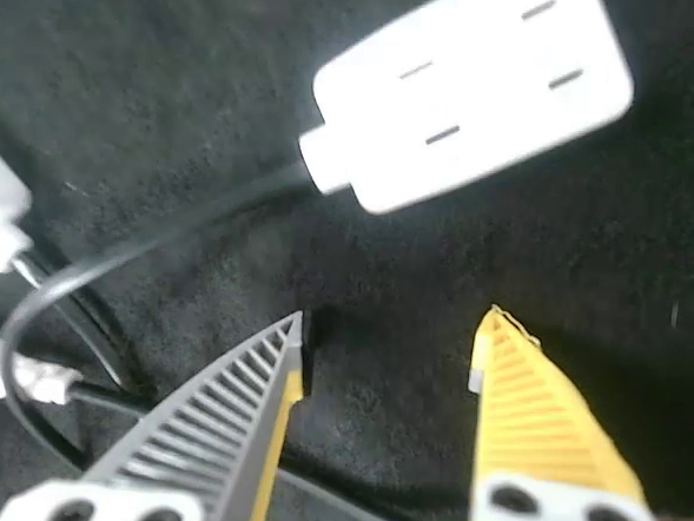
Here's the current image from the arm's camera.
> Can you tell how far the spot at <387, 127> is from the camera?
98 mm.
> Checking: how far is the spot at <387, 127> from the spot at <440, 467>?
83 mm.
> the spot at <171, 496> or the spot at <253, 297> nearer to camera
The spot at <171, 496>.
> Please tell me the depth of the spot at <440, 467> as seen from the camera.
132 mm.
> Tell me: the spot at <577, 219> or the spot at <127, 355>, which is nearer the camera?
The spot at <577, 219>.
